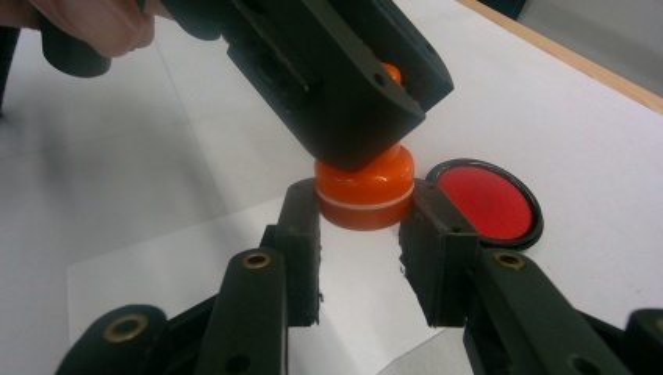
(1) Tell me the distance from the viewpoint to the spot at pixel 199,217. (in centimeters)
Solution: about 18.1cm
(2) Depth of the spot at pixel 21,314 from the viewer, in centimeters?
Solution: about 14.0cm
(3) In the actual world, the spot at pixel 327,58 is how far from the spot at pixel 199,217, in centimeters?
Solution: about 13.3cm
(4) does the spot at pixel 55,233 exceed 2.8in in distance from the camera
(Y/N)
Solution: Y
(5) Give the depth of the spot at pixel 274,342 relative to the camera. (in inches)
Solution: about 1.9in
